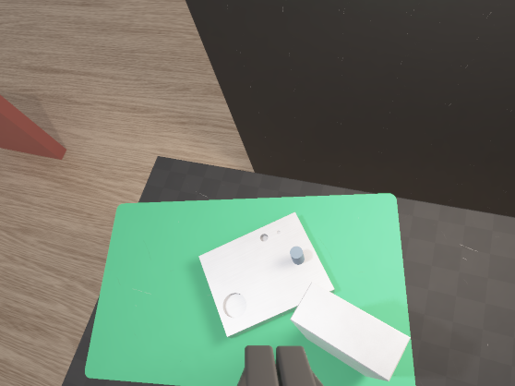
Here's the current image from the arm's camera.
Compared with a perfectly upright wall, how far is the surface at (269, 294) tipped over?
90°

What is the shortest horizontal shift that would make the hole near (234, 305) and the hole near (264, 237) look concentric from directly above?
124 millimetres

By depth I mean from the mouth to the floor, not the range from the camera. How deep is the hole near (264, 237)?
12 millimetres

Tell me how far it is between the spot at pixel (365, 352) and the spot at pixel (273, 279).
283 millimetres

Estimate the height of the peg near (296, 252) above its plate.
39 millimetres

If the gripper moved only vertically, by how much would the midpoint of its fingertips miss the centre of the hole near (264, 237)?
220 millimetres

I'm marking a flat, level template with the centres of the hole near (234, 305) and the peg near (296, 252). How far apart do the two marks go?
129 millimetres

